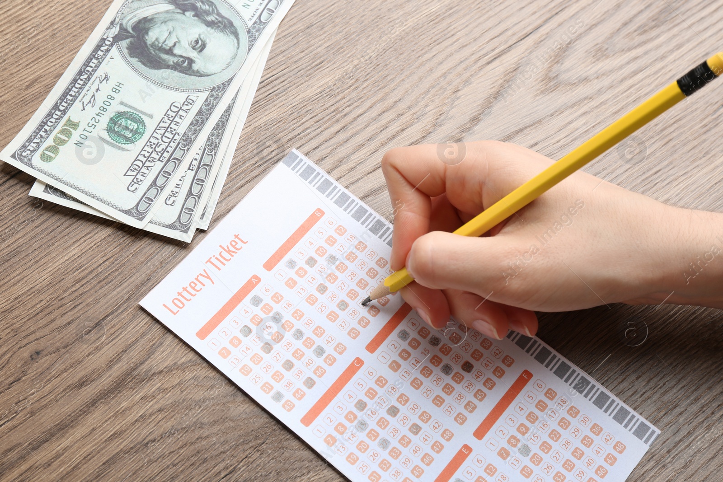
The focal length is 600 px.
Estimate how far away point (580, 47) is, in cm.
26.4
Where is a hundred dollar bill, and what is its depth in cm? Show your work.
Position in the image: (190, 175)
Opposite edges: (108, 218), (273, 40)
Size in pixels = √((273 - 108)² + (218 - 40)²) = 243 px
Physical size ≈ 10.0 cm
Depth = focal length × physical size / size in pixels = 600 × 10.0 / 243 = 24.7 cm
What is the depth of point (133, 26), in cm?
25.7
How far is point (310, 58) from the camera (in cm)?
26.0
